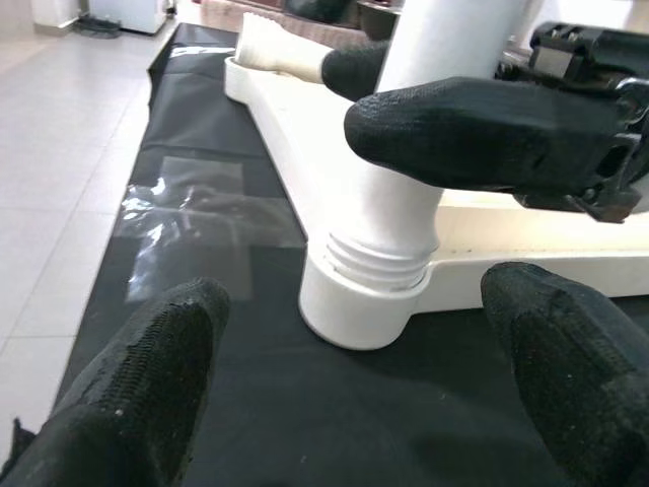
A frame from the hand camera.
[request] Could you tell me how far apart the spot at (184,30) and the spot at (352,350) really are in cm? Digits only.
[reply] 64.3
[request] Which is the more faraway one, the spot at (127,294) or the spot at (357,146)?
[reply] spot at (127,294)
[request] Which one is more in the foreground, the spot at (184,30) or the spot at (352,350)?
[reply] spot at (352,350)
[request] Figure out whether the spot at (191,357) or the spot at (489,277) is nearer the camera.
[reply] spot at (191,357)
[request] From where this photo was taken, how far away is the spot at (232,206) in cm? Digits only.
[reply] 25.3
